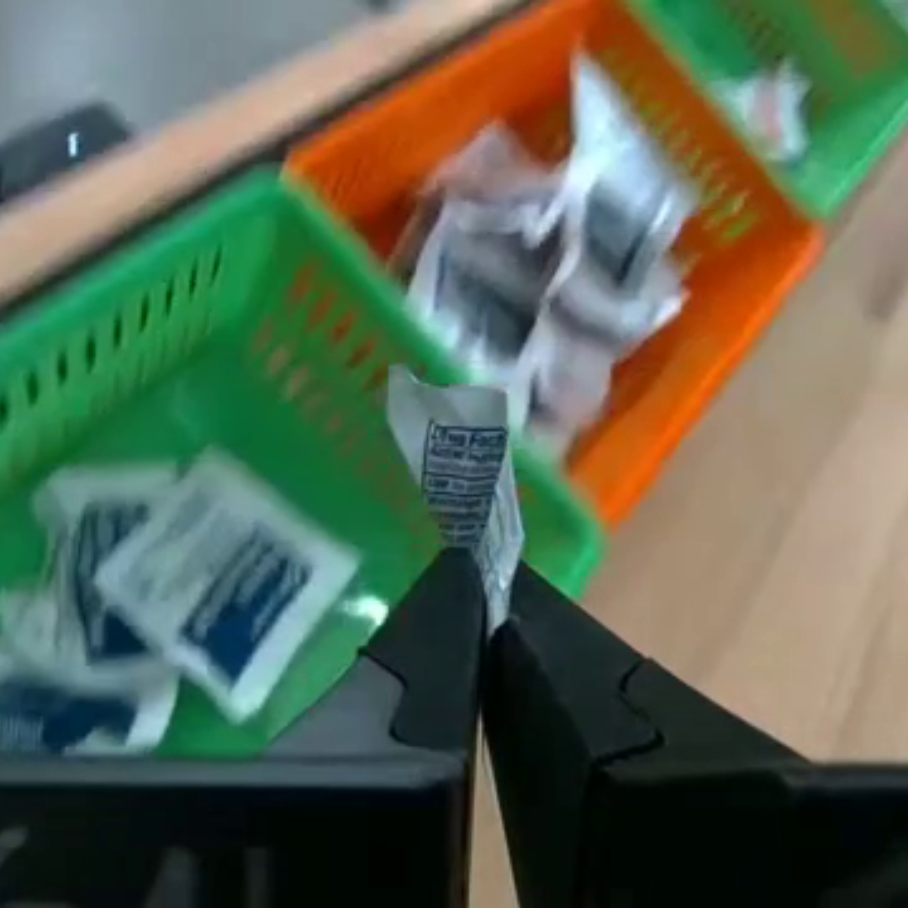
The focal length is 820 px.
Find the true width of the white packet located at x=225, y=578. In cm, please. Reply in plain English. 4.5 cm wide.
